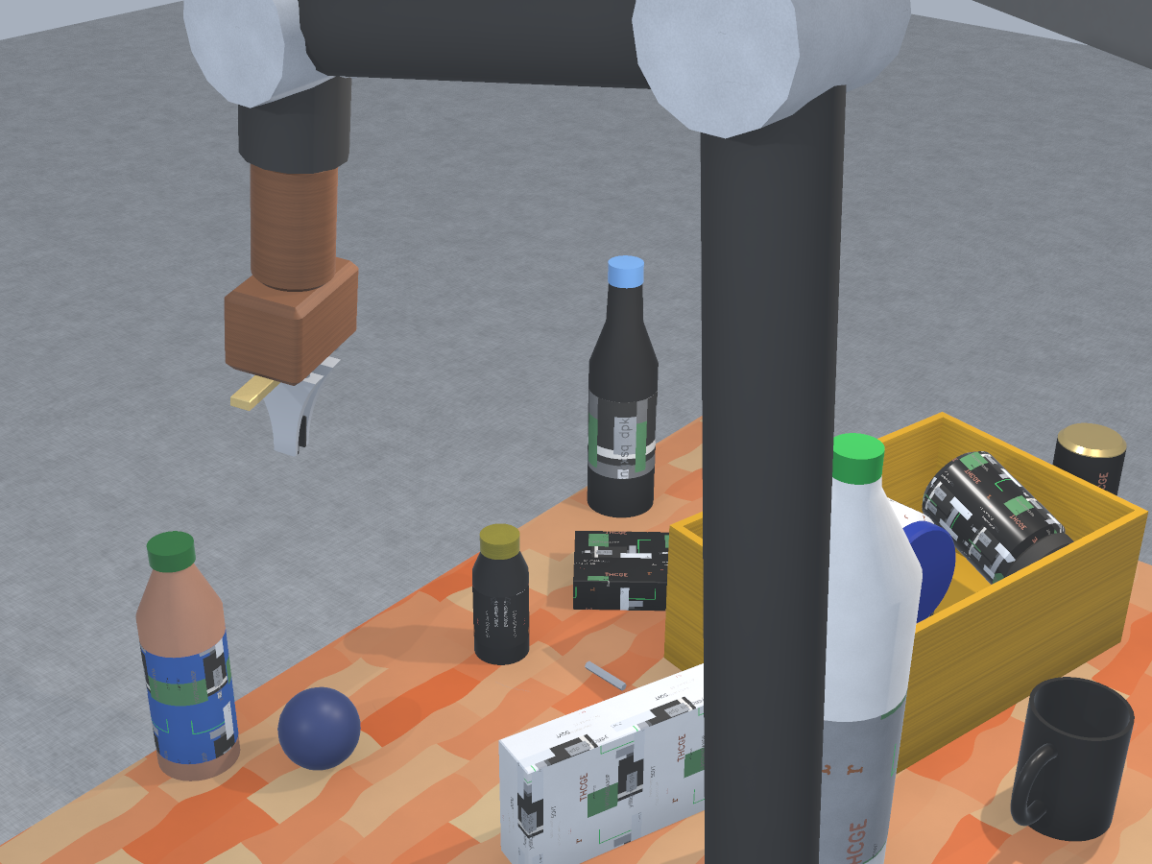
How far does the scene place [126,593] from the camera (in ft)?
8.069

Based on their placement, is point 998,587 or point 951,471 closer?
point 998,587

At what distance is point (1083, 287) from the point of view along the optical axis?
3.571 m

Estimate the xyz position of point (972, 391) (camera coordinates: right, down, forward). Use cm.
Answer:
(79.1, -8.1, 310.4)

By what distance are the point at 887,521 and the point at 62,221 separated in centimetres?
341.5

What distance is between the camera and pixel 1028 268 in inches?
144.51

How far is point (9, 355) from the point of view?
321.6 centimetres

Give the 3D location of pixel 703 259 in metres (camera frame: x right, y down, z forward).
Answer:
(0.050, -0.068, 0.611)

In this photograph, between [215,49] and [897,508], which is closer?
[215,49]

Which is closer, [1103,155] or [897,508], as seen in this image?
[897,508]

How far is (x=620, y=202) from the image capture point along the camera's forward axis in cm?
404.7

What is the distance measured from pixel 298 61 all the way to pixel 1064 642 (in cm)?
74.3

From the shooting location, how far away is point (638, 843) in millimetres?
1023

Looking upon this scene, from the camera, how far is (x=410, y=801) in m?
1.057

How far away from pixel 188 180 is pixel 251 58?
3602mm

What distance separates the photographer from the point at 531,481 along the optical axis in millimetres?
2778

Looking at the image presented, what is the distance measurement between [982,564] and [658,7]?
71.4 centimetres
